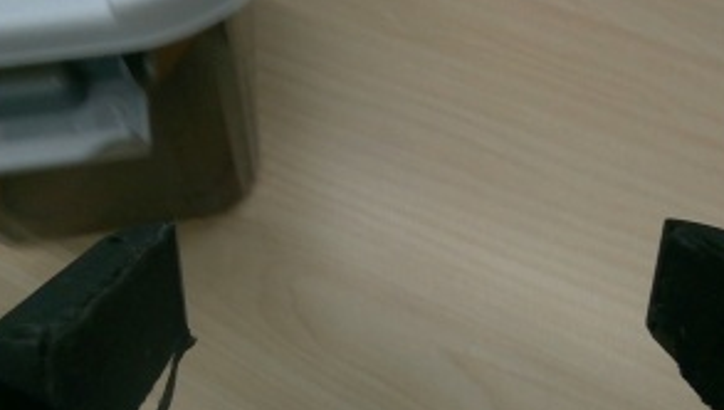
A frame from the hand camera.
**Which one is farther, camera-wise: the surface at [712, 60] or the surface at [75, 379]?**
the surface at [712, 60]

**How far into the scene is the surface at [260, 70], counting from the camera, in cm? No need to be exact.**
28 centimeters

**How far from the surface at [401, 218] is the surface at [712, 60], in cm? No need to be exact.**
21 centimeters

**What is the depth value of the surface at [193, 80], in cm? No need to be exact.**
16 centimeters

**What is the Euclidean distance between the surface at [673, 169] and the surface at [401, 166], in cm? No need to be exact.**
13 centimeters

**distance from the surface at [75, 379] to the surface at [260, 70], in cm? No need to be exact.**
24 centimeters

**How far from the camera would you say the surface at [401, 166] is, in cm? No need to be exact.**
26 centimeters

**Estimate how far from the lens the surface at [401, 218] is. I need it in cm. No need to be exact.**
24 centimeters

